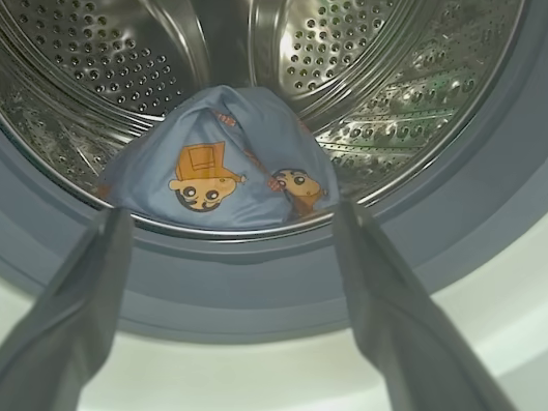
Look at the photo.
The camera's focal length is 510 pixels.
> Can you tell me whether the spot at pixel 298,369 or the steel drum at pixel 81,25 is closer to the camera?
The spot at pixel 298,369.
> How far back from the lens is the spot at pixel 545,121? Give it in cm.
23.5 centimetres.
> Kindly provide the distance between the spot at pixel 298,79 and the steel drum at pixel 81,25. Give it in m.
0.230 metres.
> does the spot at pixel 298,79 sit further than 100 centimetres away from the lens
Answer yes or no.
No.
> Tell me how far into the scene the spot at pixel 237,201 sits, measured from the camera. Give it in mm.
342 millimetres.
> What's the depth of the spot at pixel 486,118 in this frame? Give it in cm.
26.7 centimetres.
